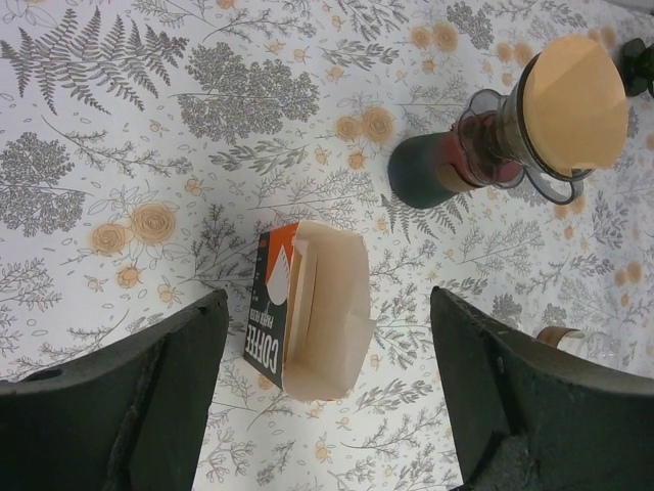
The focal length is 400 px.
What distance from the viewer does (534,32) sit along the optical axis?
60.7 centimetres

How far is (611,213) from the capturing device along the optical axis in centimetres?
66.2

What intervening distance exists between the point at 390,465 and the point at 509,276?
29.7 centimetres

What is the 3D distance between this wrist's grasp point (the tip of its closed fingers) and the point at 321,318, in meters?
0.253

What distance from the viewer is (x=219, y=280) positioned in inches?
16.00

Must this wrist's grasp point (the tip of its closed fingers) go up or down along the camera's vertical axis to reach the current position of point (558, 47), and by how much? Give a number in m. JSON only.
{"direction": "up", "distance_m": 0.167}

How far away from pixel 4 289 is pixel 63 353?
0.072 m

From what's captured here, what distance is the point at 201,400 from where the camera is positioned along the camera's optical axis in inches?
4.73

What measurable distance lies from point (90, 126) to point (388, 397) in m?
0.426

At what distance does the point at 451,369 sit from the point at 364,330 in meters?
0.208

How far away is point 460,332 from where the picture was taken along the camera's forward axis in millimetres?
114

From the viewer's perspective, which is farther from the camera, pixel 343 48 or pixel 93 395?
pixel 343 48

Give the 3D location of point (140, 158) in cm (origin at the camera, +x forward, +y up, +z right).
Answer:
(38.2, 8.5, -18.5)

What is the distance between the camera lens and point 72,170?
359 millimetres

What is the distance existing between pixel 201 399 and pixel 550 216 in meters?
0.613

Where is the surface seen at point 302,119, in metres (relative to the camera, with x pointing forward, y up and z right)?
(0.450, 0.143, -0.034)

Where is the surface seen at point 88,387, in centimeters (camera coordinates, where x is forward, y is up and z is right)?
(6.5, -2.3, -4.0)

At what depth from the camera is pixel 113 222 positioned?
14.59 inches

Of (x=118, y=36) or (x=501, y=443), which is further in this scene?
(x=118, y=36)

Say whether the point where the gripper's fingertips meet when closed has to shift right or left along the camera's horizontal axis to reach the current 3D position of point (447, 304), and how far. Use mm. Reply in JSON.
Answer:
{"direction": "right", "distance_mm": 39}

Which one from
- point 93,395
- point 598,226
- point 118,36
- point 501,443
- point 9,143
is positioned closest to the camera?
point 93,395

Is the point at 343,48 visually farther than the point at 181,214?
Yes

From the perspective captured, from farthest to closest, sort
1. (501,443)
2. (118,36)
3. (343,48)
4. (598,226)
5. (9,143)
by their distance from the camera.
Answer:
(598,226), (343,48), (118,36), (9,143), (501,443)

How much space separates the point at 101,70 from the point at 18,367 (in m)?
0.275

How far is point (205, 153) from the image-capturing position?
406 millimetres

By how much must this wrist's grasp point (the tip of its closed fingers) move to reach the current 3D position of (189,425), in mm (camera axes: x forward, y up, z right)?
(-40, -29, -37)

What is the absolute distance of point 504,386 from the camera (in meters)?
0.086
